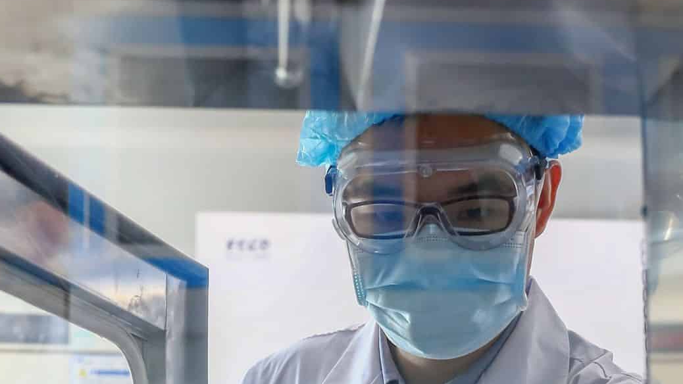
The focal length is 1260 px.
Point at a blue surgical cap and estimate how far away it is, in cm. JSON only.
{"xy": [354, 123], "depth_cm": 110.2}
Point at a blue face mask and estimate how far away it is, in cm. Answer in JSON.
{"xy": [442, 292], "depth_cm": 112.0}
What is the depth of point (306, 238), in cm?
123.3
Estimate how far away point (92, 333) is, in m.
1.107
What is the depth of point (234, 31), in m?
0.980
